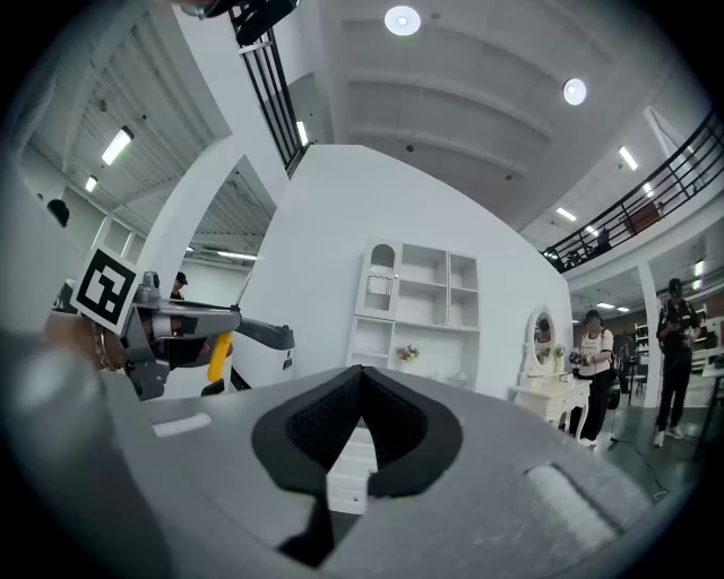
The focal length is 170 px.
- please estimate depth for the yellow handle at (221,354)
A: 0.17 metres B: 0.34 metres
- A: 0.17 metres
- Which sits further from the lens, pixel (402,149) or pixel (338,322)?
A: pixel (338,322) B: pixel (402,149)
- B: pixel (402,149)
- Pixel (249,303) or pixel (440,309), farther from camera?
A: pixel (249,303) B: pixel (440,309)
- A: pixel (249,303)
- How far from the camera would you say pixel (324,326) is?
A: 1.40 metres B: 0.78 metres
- A: 1.40 metres
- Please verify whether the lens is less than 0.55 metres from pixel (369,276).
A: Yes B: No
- B: No
